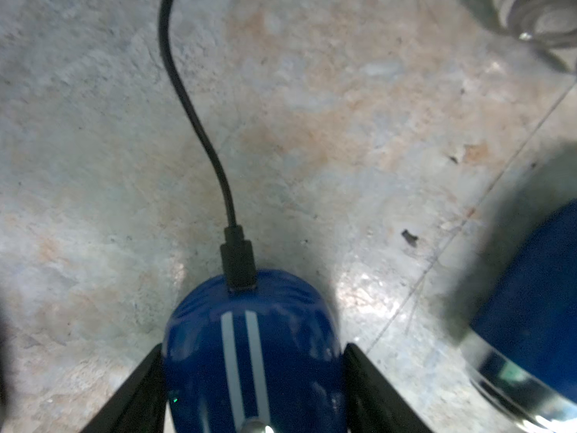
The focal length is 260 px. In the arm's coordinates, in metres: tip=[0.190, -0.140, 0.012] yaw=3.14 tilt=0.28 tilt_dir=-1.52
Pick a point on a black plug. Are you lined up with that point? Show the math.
Black plug: at (238, 262)
Where the gripper would land: (254, 353)
Offset right in the image ≈ -0.005 m
Offset up in the image ≈ 0.035 m
Image right, in the arm's axes = (cos(yaw), sin(yaw)) = (cos(3.14), sin(3.14)) = (-1.000, 0.002)
Image up, in the arm's axes = (-sin(yaw), cos(yaw)) = (-0.002, -1.000)
Move = offset right * image right + offset up * image up = -0.005 * (-1.000, 0.002) + 0.035 * (-0.002, -1.000) = (0.005, -0.035) m
Target = tip + move = (0.190, -0.140) + (0.005, -0.035) = (0.195, -0.175) m
Distance to move = sqrt(0.005^2 + (-0.035)^2) = 0.035 m
Lined up (within 0.02 m)? 0.035 >= 0.02, so no
